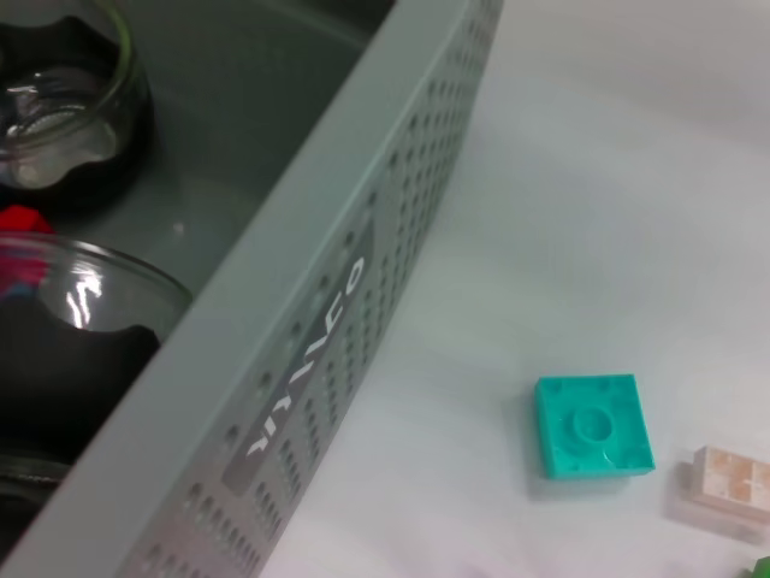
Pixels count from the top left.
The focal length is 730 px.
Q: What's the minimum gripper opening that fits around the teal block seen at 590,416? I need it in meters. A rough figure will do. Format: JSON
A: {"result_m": 0.03}
